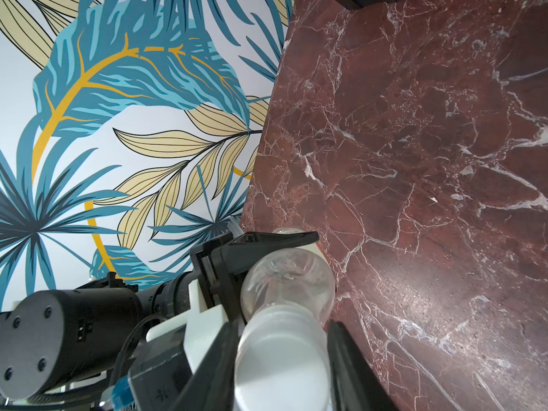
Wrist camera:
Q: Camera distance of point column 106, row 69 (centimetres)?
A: About 48 centimetres.
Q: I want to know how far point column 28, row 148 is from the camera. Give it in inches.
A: About 19 inches.
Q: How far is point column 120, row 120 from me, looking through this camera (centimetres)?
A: About 53 centimetres.
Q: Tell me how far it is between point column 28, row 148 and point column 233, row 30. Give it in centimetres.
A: About 49 centimetres.
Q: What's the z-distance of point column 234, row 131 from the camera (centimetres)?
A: About 68 centimetres.
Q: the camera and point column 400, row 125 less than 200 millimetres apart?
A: No.
